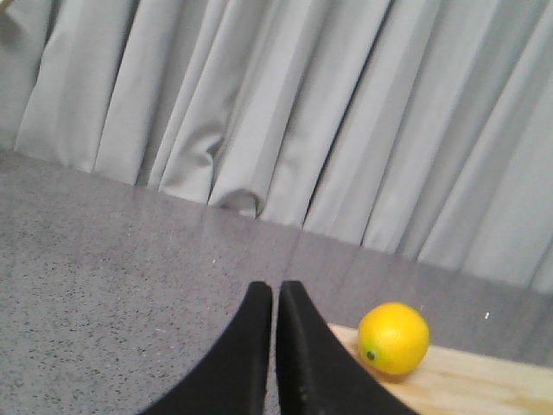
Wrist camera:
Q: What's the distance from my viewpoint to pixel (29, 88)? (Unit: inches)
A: I'd estimate 27.0 inches.
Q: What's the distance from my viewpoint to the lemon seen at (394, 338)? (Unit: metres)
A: Its depth is about 0.410 metres.
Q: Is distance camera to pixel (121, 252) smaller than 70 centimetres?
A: yes
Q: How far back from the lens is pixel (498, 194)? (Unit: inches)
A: Around 33.1 inches.
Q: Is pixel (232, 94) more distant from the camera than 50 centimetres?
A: yes
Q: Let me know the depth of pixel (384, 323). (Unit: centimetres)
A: It's 42.4 centimetres away.
